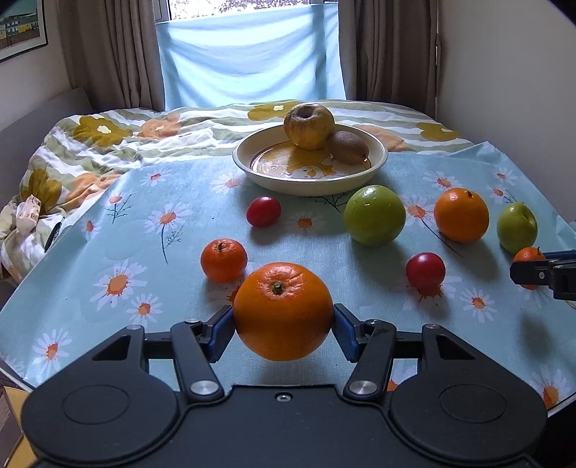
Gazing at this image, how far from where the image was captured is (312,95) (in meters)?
1.439

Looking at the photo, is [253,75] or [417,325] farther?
[253,75]

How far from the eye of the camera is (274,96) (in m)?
1.431

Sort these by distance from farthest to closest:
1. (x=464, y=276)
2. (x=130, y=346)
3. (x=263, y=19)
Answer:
1. (x=263, y=19)
2. (x=464, y=276)
3. (x=130, y=346)

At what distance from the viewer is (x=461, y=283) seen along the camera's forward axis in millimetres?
196

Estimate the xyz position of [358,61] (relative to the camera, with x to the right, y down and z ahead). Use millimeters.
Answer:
(417, -1046, 1181)

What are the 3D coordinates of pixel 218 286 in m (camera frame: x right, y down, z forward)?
(-0.054, 0.030, 0.217)

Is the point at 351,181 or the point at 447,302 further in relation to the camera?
the point at 351,181

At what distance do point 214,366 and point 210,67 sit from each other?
1.678m

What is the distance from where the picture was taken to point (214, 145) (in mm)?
895

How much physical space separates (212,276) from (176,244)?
77 mm

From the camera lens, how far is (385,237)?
215 millimetres

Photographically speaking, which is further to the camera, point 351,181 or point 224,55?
point 224,55

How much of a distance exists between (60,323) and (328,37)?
1694 mm

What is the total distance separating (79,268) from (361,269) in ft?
0.986

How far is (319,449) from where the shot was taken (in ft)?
0.139

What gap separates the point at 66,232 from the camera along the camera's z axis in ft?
0.785

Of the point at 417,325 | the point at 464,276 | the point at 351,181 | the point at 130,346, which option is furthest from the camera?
the point at 351,181

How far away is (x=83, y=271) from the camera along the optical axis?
239 mm

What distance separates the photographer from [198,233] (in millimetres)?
268

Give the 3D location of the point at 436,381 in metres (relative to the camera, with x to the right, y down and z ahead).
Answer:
(0.041, 0.035, 0.057)

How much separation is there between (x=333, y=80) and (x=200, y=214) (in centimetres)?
151.8

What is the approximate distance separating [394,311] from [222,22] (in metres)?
1.699
